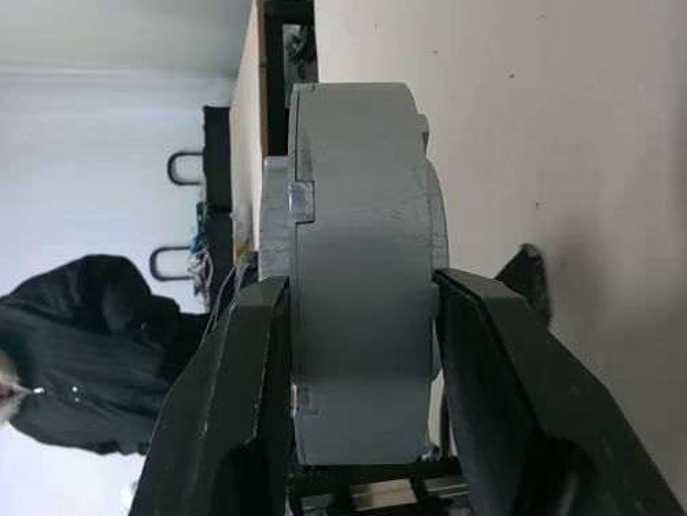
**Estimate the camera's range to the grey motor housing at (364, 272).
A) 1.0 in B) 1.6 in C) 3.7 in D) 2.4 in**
C

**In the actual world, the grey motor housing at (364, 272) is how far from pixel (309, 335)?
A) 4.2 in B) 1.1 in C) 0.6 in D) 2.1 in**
C

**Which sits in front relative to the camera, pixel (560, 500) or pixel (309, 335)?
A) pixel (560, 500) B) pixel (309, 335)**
A

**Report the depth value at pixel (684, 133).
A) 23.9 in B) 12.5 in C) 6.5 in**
C

